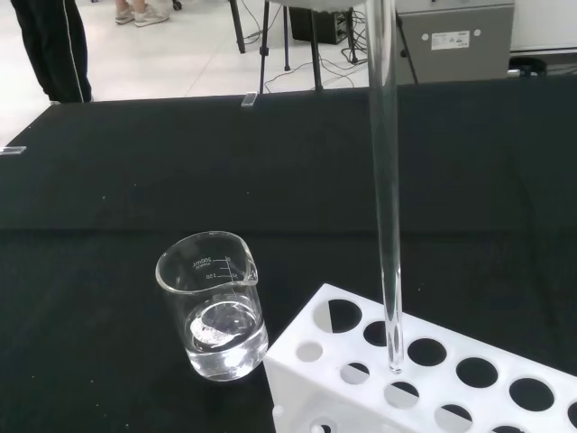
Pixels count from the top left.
<question>What's the depth to the white test tube rack near (425, 370)?</question>
<answer>It's roughly 0.31 m from the lens.</answer>
<question>Find out if the spot at pixel (191, 68) is farther than 1 m from the camera
Return a boolean.</question>
<answer>True</answer>
<question>does the camera sit more than 0.34 m from the spot at pixel (454, 173)
Return a boolean.</question>
<answer>True</answer>
<question>Estimate depth: the spot at pixel (50, 18).</question>
<answer>Looks like 2.37 m.</answer>
<question>So how far away from us is the spot at pixel (120, 330) in this picture?</question>
<answer>Roughly 0.49 m from the viewpoint.</answer>
